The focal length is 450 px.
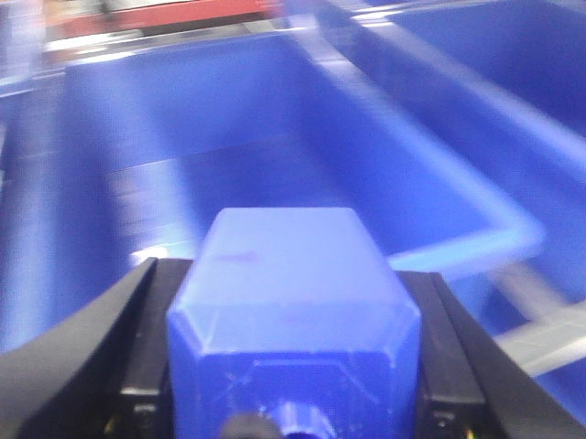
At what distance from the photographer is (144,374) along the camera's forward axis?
78 millimetres

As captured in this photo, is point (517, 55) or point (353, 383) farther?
point (517, 55)

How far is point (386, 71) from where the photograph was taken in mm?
679

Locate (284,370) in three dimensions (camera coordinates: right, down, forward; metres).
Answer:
(0.000, 0.025, 0.066)

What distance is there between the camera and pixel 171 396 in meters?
0.077

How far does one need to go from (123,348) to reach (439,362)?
2.23 inches

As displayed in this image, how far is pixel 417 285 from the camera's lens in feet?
0.328

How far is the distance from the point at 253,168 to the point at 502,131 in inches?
13.18

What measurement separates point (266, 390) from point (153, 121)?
625mm

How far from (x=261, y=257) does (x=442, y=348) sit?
37 mm

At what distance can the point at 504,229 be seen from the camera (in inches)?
12.58

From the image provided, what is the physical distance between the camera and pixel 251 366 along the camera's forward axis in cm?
6.6

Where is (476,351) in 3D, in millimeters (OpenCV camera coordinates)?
(35, 27, 82)

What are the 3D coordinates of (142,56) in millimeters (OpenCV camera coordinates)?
(-184, -187, 596)

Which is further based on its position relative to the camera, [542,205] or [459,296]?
[542,205]

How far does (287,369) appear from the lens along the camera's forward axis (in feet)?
0.218

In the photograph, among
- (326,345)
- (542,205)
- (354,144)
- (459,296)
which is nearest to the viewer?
(326,345)

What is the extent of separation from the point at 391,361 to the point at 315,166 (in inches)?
23.04

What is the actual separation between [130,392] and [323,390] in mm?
32

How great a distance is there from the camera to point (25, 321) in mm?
277

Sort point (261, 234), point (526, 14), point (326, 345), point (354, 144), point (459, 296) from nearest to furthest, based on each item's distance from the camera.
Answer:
point (326, 345), point (261, 234), point (459, 296), point (354, 144), point (526, 14)

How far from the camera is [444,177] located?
388 mm

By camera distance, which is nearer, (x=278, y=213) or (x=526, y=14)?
(x=278, y=213)
